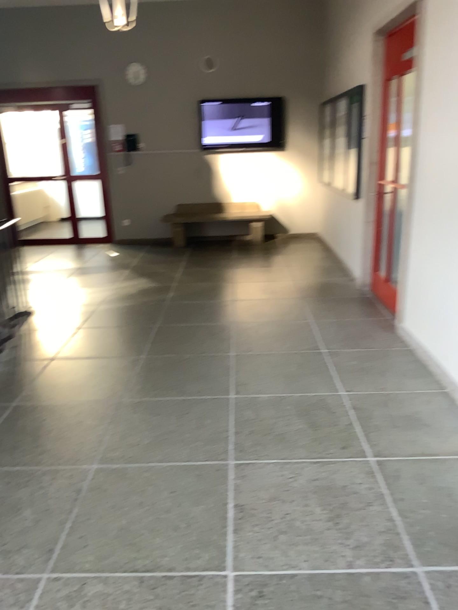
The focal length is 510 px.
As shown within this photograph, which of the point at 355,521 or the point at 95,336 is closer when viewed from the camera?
the point at 355,521

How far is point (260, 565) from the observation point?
1892mm

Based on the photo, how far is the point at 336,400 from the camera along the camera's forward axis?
3045 mm

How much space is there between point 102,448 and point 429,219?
253 cm

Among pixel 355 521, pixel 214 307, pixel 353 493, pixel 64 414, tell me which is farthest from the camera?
pixel 214 307

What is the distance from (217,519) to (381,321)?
2721 millimetres

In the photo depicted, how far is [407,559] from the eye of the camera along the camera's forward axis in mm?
1889

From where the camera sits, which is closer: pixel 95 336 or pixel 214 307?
pixel 95 336

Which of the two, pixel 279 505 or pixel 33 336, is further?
pixel 33 336

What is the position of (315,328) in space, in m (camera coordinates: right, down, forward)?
(0.71, 0.21, 4.20)

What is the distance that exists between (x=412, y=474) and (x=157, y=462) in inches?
48.2

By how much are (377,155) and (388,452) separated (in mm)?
3176

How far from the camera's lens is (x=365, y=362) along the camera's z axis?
3559 millimetres

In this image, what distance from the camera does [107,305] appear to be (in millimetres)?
4965

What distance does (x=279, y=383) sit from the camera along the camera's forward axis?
130 inches

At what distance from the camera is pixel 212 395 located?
3.17m

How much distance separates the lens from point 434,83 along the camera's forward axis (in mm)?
3273

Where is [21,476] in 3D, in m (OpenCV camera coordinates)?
(-1.02, 0.85, 2.46)

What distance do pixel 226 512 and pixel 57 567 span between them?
2.28ft

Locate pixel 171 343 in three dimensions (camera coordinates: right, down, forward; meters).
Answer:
(-0.46, 0.32, 4.01)

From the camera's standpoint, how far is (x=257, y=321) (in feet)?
14.4

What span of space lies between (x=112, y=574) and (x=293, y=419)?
131cm

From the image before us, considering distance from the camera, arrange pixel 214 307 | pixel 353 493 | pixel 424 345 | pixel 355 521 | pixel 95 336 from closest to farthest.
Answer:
1. pixel 355 521
2. pixel 353 493
3. pixel 424 345
4. pixel 95 336
5. pixel 214 307
